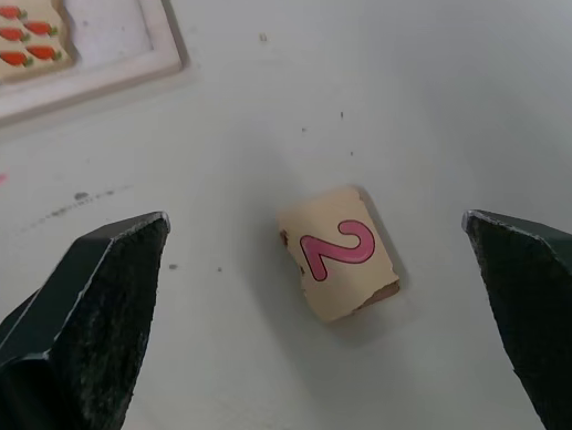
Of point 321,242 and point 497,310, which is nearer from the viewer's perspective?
point 497,310

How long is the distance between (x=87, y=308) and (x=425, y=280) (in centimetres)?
9.6

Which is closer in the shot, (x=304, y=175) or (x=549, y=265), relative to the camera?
(x=549, y=265)

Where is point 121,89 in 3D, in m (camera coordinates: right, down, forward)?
(-0.058, -0.045, 0.149)

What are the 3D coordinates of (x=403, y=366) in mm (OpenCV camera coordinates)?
(32, 41, 120)

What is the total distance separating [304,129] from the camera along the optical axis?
145 millimetres

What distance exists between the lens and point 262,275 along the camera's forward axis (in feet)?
0.423

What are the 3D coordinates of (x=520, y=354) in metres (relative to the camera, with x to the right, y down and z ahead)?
(0.043, 0.026, 0.081)

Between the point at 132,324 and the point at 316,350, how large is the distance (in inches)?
2.39

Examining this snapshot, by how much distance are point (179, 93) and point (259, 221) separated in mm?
55

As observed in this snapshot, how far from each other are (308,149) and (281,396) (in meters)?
0.075

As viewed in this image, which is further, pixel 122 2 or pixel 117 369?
pixel 122 2

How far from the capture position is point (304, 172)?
14.0cm

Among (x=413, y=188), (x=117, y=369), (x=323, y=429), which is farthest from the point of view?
(x=413, y=188)

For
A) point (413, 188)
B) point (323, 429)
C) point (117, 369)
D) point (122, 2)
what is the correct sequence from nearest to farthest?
point (117, 369), point (323, 429), point (413, 188), point (122, 2)

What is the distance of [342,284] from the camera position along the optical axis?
12.7cm

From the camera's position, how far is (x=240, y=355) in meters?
0.121

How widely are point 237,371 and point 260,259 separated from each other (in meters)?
0.032

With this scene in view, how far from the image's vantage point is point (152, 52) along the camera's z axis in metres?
0.153

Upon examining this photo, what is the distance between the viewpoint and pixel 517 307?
0.269 feet

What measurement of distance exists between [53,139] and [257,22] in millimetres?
84

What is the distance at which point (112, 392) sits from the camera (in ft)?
0.228

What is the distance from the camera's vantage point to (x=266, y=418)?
117 mm
